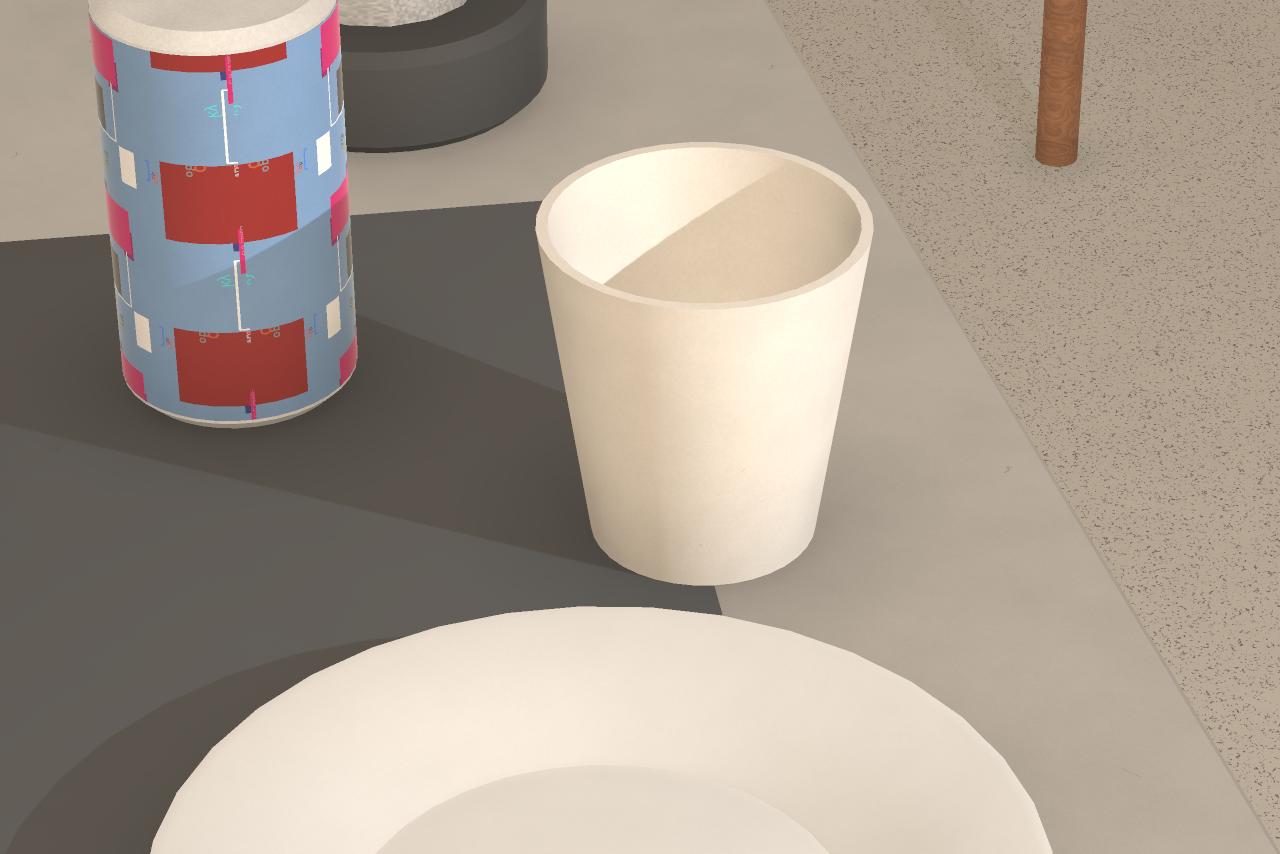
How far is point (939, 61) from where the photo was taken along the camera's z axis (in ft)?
8.505

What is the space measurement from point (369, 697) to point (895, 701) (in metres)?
0.127

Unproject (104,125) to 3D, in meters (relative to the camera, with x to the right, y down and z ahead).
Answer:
(-0.143, -0.080, 0.991)

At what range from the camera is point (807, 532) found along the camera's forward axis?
971 millimetres

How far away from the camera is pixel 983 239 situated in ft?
7.818

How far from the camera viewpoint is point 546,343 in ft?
3.485

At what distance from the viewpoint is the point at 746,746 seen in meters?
0.891

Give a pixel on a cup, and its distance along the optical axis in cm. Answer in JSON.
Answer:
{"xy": [703, 381], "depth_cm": 91.6}

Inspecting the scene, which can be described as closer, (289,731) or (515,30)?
(289,731)

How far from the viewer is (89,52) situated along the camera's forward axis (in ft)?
4.001

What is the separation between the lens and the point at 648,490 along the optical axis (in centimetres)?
94.4

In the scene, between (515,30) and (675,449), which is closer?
(675,449)

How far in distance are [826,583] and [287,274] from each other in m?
0.169

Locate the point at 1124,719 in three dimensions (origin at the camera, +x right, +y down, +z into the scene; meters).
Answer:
(0.119, 0.072, 0.914)

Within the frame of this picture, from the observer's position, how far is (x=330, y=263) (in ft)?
3.319

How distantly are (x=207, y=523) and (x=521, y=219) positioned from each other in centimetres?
18.1

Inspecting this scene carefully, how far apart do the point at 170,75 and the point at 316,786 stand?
203 millimetres

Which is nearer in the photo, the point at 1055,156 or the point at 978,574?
the point at 978,574
